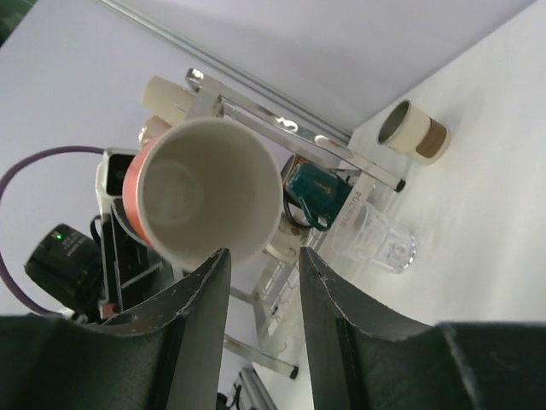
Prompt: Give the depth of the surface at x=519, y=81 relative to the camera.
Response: That's 42.0 cm.

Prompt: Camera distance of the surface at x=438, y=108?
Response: It's about 58.3 cm away.

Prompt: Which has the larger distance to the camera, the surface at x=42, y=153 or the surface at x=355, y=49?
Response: The surface at x=42, y=153 is further.

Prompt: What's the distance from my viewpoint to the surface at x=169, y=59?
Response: It's roughly 93.1 cm from the lens.

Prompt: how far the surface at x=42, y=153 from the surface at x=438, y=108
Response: My estimate is 91.1 cm.

